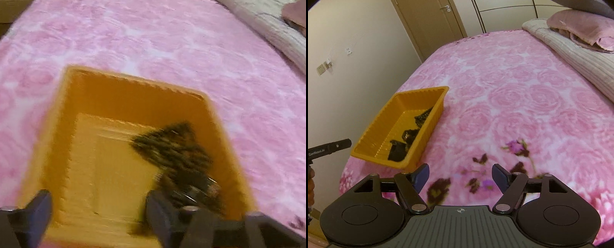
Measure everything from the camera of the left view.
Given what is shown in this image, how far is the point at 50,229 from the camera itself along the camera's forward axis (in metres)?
0.183

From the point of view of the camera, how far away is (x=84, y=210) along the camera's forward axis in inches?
10.95

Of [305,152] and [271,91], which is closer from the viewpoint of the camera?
[305,152]

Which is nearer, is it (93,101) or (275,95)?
(93,101)

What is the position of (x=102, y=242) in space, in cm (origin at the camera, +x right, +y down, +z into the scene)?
(-3.4, 8.4, 19.1)

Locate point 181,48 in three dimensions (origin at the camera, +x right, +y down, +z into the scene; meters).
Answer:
(0.080, -0.197, 0.745)

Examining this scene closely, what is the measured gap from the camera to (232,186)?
292 millimetres

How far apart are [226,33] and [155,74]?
18.44 inches

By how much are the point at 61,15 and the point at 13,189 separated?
62.2cm

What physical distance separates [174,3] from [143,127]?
0.884 m

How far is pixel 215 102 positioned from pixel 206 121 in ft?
0.572

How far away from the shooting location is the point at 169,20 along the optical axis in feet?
3.022

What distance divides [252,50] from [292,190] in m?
0.581

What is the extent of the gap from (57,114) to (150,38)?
20.79 inches

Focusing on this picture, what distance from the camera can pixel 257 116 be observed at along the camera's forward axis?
54.2 centimetres

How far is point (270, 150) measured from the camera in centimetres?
45.8

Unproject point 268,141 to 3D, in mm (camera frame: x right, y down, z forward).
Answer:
(203, 30, 479)

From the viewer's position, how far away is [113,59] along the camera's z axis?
599mm

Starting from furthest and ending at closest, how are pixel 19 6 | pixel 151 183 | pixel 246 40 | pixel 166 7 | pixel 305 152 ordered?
pixel 19 6, pixel 166 7, pixel 246 40, pixel 305 152, pixel 151 183

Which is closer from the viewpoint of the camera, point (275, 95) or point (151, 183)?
point (151, 183)

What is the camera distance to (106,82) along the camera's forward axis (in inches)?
15.34

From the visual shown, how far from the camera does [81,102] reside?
0.388 metres

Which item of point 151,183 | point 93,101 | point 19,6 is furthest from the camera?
point 19,6
